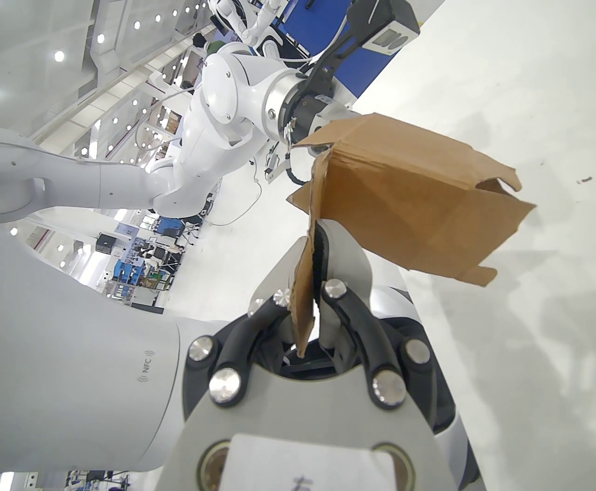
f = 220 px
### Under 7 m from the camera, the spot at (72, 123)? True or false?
True

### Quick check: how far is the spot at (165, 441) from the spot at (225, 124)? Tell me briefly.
0.41 m

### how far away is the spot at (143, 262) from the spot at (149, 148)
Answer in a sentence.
I get 2.64 m.

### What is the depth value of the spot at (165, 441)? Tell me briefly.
Looks like 0.26 m.

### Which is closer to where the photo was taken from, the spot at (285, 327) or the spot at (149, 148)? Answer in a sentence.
The spot at (285, 327) is nearer the lens.

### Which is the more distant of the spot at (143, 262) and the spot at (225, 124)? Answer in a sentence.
The spot at (143, 262), it's more distant.

